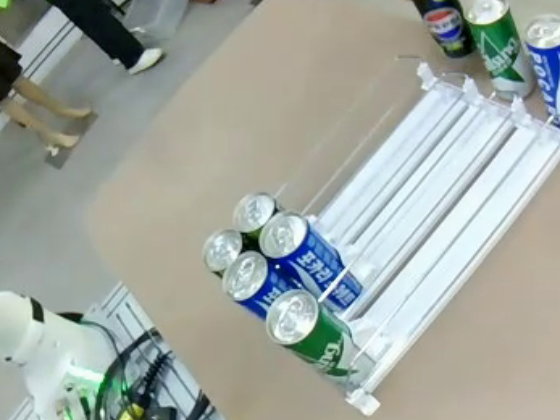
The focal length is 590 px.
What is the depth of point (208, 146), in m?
0.933
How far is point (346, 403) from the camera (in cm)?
60.6
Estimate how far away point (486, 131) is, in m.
0.635
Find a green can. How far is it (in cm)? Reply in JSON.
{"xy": [302, 325], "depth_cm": 50.2}
